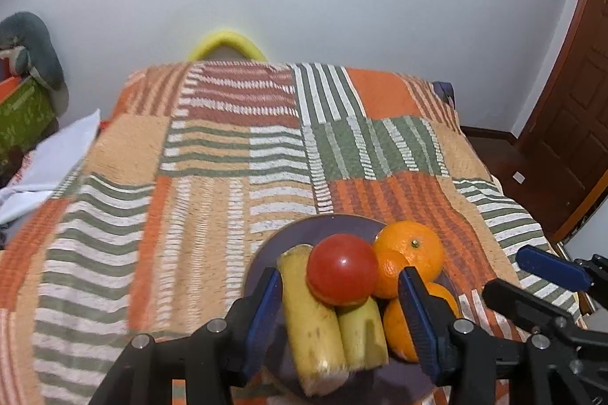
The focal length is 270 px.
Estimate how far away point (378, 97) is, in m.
0.457
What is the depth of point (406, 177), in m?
0.348
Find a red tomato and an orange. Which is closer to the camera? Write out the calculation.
Red tomato: pixel (341, 269), depth ≈ 16.3 cm
Orange: pixel (413, 239), depth ≈ 22.3 cm
Compare the depths: 16.3 < 22.3
Closer to the camera: red tomato
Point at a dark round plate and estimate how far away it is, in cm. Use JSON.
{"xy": [393, 387], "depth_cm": 17.3}
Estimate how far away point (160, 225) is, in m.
0.227
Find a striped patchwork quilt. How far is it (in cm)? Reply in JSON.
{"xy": [208, 157], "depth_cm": 31.0}
